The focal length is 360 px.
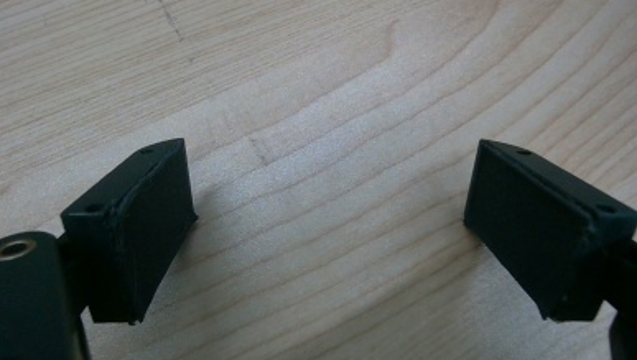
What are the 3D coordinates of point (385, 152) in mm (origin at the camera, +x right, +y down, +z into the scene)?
(21, -9, 114)

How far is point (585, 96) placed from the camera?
0.412 ft

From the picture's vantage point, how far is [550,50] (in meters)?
0.133

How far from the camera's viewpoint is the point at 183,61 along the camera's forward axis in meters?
0.123

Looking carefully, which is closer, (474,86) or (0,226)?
(0,226)

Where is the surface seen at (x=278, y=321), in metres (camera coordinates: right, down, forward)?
(-0.010, 0.037, 0.093)

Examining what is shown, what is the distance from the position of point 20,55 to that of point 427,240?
0.150 meters

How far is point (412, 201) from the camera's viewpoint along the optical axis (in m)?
0.107

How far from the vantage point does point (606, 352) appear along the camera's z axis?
87 mm

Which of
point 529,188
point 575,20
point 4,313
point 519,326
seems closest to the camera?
point 4,313

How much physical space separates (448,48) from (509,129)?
37 mm

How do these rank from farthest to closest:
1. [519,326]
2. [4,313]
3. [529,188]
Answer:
[519,326] > [529,188] > [4,313]

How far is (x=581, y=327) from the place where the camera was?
0.089 metres

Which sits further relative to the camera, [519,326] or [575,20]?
[575,20]

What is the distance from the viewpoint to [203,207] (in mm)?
104

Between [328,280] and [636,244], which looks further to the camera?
[328,280]

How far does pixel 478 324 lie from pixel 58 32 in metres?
0.167

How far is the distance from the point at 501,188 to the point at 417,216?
0.095 ft

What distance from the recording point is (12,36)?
123 mm

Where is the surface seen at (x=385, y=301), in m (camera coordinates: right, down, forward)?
(0.018, 0.032, 0.096)

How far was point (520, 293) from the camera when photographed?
99mm

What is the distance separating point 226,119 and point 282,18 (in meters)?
0.047

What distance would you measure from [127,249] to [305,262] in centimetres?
4.8
